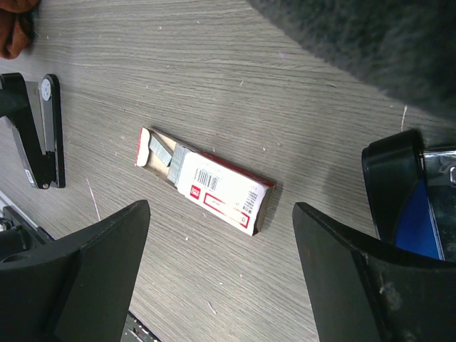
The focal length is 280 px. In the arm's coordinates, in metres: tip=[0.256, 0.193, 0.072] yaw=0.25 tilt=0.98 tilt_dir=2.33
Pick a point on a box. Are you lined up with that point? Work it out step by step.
Box: at (233, 194)
Going straight down, the gripper lands at: (263, 197)
Error right in the picture ≈ -0.026 m
Error up in the picture ≈ 0.000 m
Picture right, in the arm's axes = (cos(yaw), sin(yaw)) = (cos(0.25), sin(0.25)) = (0.969, 0.247)
Picture up, in the arm's axes = (-sin(yaw), cos(yaw)) = (-0.247, 0.969)
Move = error right × picture right + error up × picture up = -0.026 × (0.969, 0.247) + 0.000 × (-0.247, 0.969) = (-0.025, -0.006) m
Goal = tip + move = (0.256, 0.193) + (-0.025, -0.006) = (0.231, 0.187) m
Distance to move = √((-0.025)² + (-0.006)²) = 0.026 m
Lined up (within 0.02 m)? 0.026 ≥ 0.02, so no
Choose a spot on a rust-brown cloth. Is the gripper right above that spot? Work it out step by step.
Rust-brown cloth: at (16, 28)
Going straight down, the gripper lands at: (263, 197)
Error right in the picture ≈ -0.364 m
Error up in the picture ≈ 0.202 m
Picture right, in the arm's axes = (cos(yaw), sin(yaw)) = (cos(0.25), sin(0.25)) = (0.969, 0.247)
Picture up, in the arm's axes = (-sin(yaw), cos(yaw)) = (-0.247, 0.969)
Move = error right × picture right + error up × picture up = -0.364 × (0.969, 0.247) + 0.202 × (-0.247, 0.969) = (-0.403, 0.106) m
Goal = tip + move = (0.256, 0.193) + (-0.403, 0.106) = (-0.147, 0.299) m
Distance to move = √((-0.403)² + 0.106²) = 0.417 m
Lined up (within 0.02 m)? 0.417 ≥ 0.02, so no
